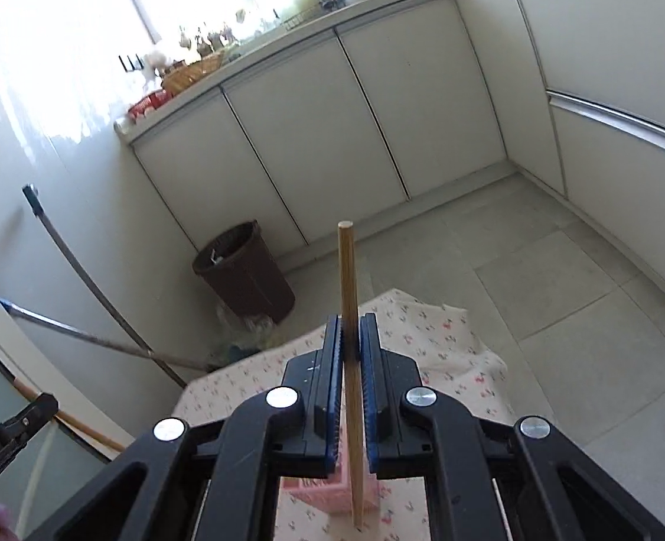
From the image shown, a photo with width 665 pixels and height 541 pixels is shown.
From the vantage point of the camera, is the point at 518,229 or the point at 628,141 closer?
the point at 628,141

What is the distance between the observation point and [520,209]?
1062 millimetres

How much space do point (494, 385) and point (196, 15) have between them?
185.1 centimetres

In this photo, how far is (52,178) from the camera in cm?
72.0

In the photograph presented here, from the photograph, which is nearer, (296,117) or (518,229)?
(518,229)

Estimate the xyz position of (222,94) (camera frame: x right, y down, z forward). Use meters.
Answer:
(-0.356, -0.548, 1.024)

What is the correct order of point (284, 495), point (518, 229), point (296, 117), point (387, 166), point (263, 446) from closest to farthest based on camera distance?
point (263, 446) < point (284, 495) < point (518, 229) < point (296, 117) < point (387, 166)

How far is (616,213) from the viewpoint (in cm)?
62.8

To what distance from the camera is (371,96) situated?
41.16 inches

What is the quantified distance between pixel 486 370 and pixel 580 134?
59.1 cm

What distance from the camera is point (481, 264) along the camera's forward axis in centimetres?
97.0

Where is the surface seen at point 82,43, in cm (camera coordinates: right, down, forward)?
(-93.5, -78.9, 89.5)

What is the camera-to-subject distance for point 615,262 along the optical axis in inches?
28.01

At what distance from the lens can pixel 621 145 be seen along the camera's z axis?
505 millimetres

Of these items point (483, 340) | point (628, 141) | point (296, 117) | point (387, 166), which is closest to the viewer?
point (628, 141)

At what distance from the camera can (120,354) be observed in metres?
0.79

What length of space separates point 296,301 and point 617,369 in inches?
38.93

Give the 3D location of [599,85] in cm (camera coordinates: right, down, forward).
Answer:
(50.1, -33.6, 47.9)

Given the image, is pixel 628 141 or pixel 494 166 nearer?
pixel 628 141

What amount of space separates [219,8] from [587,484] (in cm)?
188.0

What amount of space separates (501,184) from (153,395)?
4.365ft

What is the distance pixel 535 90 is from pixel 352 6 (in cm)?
58.3

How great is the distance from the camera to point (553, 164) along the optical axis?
0.84m
